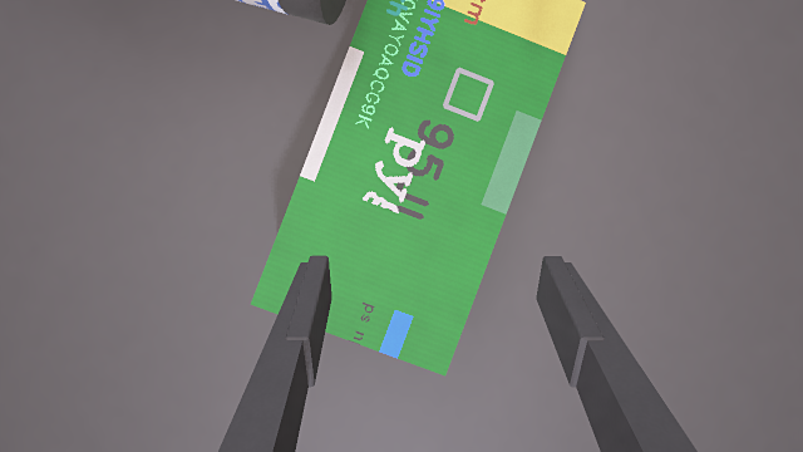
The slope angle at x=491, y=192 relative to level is 15 deg.
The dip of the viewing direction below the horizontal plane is 76 deg.
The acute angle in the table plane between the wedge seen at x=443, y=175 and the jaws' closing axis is 69 deg.
